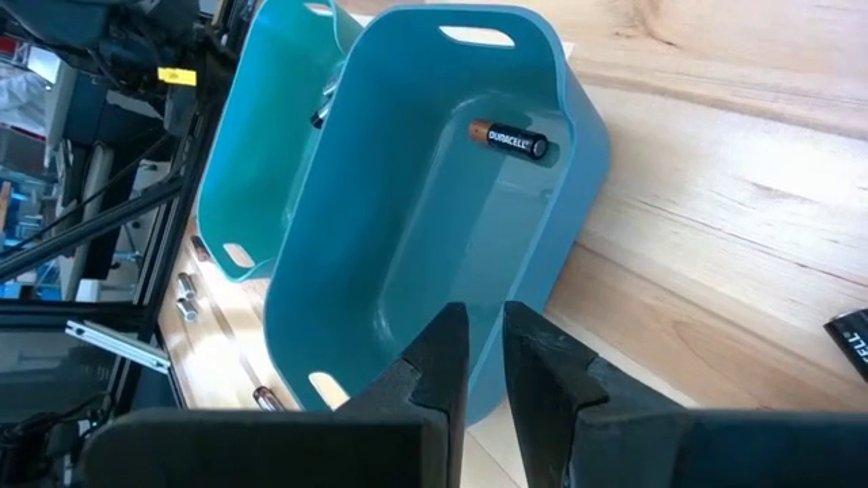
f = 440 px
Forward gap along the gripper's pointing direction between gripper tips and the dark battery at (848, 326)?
Around 26 mm to go.
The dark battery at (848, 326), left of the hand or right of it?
Easy: right.
